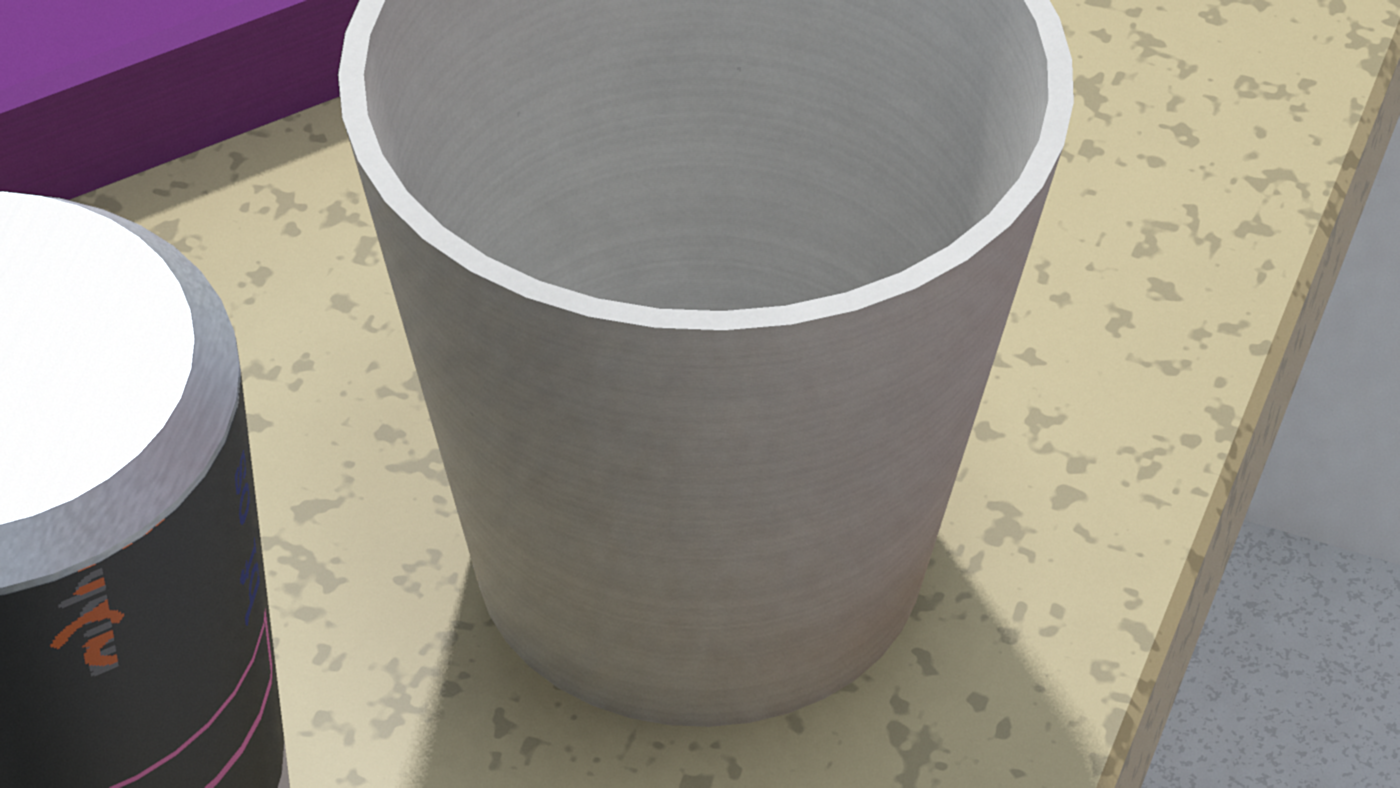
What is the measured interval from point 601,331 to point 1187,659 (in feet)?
0.479

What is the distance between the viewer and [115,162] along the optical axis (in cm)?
55.7

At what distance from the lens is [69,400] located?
13.60 inches

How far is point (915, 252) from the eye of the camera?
1.619 ft

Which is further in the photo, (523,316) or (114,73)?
(114,73)

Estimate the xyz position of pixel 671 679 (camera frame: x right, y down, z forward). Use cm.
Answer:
(-0.4, 3.7, 47.9)

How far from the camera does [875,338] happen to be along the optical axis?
0.424 metres

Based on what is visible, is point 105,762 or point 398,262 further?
point 398,262

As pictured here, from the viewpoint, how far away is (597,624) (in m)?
0.473

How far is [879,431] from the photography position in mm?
442

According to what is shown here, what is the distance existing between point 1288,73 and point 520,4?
0.155 m

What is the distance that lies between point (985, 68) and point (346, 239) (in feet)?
0.409

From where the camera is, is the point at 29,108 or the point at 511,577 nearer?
the point at 511,577

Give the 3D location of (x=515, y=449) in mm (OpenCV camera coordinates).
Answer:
(-23, 7, 448)

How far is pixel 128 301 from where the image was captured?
1.163 feet

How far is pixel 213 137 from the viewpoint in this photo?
0.565 metres

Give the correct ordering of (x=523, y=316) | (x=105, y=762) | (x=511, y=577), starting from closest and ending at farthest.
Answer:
(x=105, y=762), (x=523, y=316), (x=511, y=577)

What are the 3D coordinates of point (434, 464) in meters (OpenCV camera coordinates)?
(-0.038, 0.010, 0.521)

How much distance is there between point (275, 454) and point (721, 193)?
0.245ft

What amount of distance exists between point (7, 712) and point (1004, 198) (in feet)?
0.462

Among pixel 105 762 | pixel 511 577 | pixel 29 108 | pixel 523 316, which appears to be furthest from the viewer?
pixel 29 108

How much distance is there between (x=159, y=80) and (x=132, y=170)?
0.017 m

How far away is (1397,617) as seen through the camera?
1.566 meters
